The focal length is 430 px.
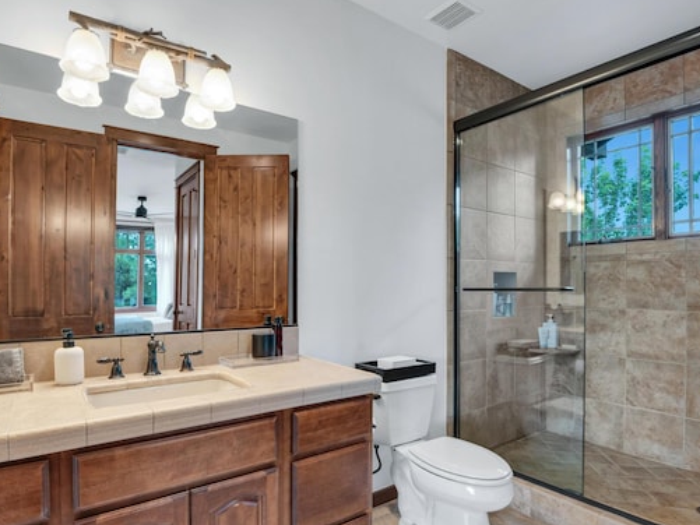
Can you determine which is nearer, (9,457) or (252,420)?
(9,457)

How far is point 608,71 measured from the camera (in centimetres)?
209

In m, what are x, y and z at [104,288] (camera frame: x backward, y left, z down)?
(-1.54, 0.89, 0.10)

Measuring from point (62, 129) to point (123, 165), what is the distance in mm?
217

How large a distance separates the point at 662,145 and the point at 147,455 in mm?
3238

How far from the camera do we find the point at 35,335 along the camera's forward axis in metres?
1.42

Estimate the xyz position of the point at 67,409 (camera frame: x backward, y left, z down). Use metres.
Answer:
(-1.08, 0.73, 0.38)

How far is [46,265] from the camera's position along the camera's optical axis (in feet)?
4.76

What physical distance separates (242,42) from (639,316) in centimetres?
281

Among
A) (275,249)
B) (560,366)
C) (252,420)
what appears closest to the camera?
(252,420)

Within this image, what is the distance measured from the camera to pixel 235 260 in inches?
73.4

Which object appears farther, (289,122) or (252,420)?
(289,122)

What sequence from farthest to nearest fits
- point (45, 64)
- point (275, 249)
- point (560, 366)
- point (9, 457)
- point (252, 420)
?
point (560, 366), point (275, 249), point (45, 64), point (252, 420), point (9, 457)

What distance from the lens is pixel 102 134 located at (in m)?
1.58

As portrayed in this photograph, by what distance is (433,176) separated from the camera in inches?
104

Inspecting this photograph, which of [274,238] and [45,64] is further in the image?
[274,238]

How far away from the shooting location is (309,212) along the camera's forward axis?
81.4 inches

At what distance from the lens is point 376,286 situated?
2.32 metres

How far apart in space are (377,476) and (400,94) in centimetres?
213

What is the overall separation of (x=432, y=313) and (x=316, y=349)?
0.85 metres

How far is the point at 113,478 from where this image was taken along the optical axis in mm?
1019

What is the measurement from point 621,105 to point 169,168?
2856 mm

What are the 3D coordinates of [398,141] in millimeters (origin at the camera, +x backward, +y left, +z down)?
(-2474, -273, -676)
